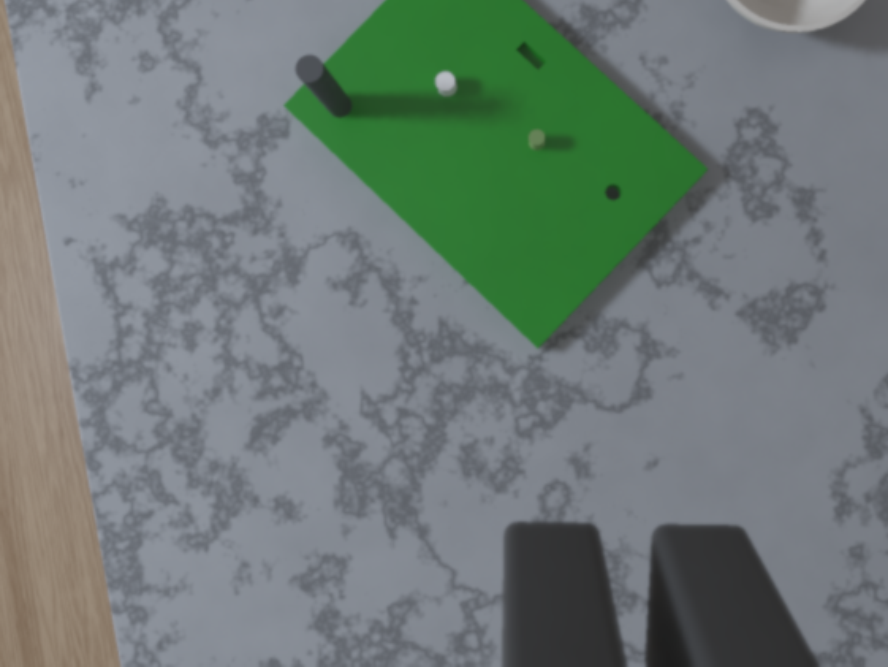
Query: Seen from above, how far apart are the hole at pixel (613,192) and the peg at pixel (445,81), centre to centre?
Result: 113 millimetres
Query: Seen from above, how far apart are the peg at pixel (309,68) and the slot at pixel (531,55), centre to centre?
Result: 114 millimetres
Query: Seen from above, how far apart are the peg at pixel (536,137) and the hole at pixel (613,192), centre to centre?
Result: 52 millimetres
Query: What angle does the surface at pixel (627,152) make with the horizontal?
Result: 0 degrees
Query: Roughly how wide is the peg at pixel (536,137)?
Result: 9 millimetres
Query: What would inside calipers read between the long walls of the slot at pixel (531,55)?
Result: 7 millimetres
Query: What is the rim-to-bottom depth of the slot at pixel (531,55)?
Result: 7 millimetres
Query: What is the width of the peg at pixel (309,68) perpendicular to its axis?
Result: 14 millimetres
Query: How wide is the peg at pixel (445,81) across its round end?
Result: 11 millimetres
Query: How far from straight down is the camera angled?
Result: 7 degrees
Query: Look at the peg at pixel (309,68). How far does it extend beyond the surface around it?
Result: 66 millimetres
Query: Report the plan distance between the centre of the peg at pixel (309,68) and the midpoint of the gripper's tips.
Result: 213 millimetres
